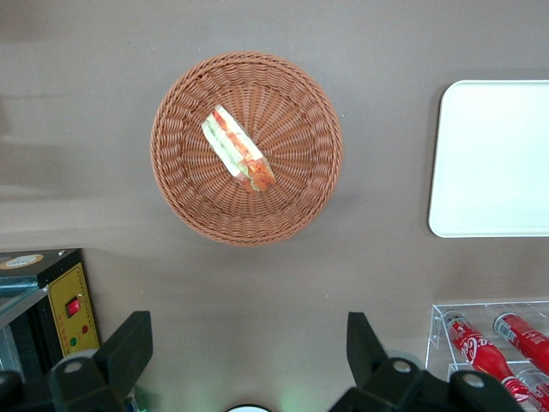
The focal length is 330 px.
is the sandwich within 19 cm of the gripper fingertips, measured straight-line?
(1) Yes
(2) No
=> 2
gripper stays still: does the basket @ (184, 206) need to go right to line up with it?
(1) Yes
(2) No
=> 1
